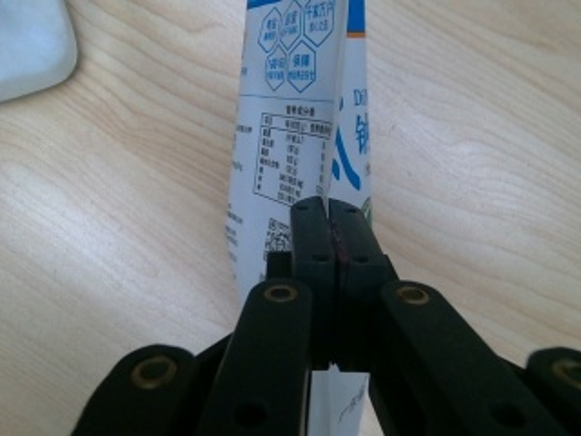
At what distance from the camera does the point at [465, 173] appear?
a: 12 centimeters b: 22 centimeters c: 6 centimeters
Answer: b: 22 centimeters
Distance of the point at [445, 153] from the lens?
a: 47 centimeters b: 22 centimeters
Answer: b: 22 centimeters
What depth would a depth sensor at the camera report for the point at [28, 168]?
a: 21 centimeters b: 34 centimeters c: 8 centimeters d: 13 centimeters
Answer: a: 21 centimeters
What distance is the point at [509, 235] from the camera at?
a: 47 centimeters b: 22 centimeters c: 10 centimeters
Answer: b: 22 centimeters
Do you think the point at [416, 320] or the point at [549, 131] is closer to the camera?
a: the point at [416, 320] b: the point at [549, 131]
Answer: a: the point at [416, 320]
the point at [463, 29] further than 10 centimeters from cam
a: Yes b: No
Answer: a: Yes
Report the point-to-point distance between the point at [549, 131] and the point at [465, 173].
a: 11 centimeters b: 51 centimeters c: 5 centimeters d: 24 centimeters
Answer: c: 5 centimeters
